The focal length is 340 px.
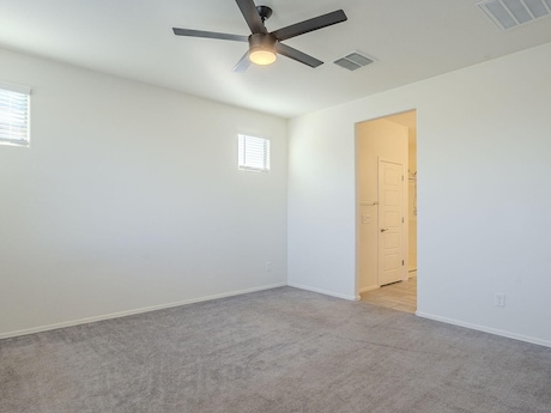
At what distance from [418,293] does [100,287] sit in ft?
12.5

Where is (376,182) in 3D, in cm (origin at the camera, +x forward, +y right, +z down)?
(573, 172, -41)

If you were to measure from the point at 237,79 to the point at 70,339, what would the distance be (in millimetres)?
3332

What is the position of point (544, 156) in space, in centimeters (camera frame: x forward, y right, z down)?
(319, 259, -49)

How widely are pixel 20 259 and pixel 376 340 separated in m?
3.70

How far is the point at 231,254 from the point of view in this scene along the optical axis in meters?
5.27

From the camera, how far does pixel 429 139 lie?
4075 millimetres

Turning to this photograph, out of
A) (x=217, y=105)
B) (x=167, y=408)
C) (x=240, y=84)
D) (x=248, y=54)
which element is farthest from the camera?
(x=217, y=105)

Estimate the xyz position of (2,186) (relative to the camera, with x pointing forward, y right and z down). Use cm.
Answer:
(356, -273, -21)

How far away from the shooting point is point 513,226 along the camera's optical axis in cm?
338

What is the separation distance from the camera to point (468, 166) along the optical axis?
374 cm

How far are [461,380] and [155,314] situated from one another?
3400mm

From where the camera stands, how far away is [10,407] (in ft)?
7.54

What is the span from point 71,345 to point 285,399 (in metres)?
2.23

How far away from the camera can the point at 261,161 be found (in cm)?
569

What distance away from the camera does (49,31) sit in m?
3.20

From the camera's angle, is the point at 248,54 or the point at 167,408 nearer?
the point at 167,408

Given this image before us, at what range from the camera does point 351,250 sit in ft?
16.3

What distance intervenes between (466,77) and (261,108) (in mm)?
2868

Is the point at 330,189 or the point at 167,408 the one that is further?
the point at 330,189

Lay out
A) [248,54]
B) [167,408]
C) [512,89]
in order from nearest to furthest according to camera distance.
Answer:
[167,408]
[248,54]
[512,89]

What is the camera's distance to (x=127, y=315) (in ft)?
14.0
